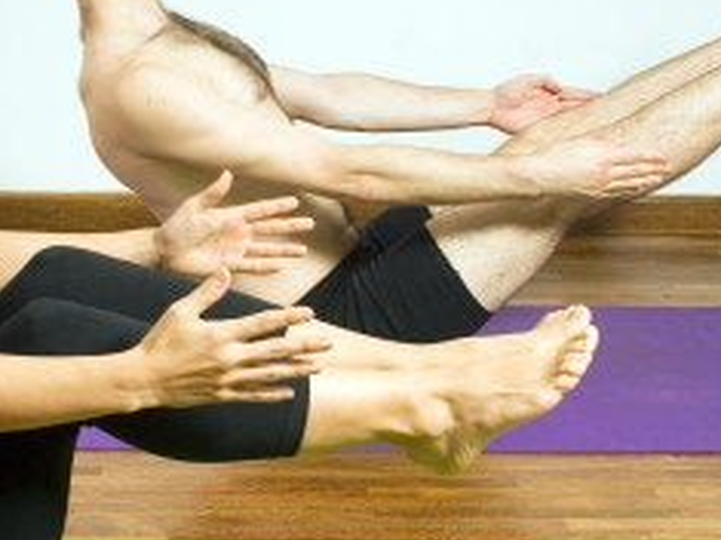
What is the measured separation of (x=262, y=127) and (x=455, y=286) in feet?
1.16

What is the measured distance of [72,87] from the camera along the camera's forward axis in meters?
4.29

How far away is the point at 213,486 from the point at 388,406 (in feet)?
3.00

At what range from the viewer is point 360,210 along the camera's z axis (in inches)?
173

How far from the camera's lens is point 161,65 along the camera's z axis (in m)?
2.87

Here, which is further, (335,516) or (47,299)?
(335,516)

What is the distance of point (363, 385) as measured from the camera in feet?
6.86

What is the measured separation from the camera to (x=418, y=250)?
9.47 ft

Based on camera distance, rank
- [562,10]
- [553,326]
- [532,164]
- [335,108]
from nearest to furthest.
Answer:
1. [553,326]
2. [532,164]
3. [335,108]
4. [562,10]

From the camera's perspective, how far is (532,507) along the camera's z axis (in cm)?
288

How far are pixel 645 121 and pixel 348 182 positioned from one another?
0.43 m

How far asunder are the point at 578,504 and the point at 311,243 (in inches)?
21.5

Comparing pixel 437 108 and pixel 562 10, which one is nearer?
pixel 437 108

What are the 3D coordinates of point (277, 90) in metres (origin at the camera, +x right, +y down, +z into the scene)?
(-0.14, -0.30, 3.37)

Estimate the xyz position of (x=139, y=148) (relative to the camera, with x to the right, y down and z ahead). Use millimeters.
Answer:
(-316, -173, 2888)

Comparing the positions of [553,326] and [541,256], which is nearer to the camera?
[553,326]

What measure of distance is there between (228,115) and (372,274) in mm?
304

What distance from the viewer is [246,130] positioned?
2830 millimetres

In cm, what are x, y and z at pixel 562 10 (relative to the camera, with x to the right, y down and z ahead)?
(42, -54, 428)

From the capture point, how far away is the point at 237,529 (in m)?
2.80

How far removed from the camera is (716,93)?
2.92 meters

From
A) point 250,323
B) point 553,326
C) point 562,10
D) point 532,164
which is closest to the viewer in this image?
point 250,323
